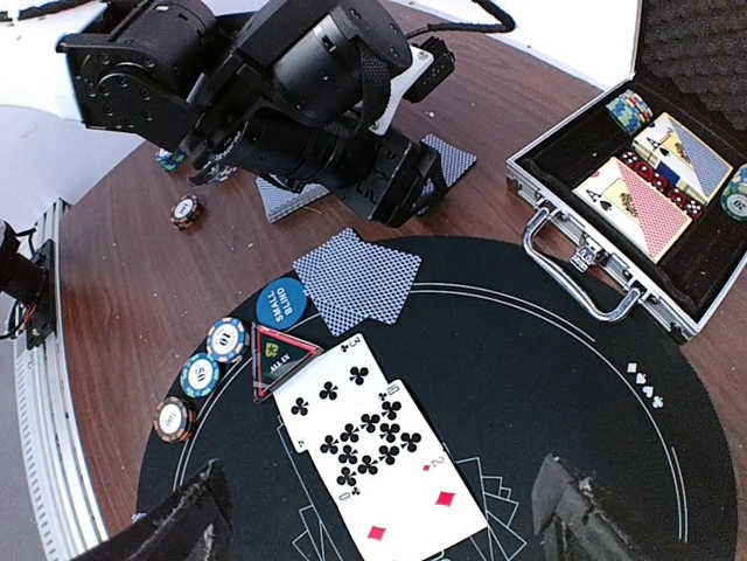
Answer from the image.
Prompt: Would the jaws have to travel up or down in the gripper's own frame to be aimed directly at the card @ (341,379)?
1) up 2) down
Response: 2

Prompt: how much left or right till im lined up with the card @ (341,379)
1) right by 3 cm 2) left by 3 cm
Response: 2

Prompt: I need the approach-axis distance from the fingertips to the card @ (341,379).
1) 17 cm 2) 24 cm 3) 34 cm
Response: 1

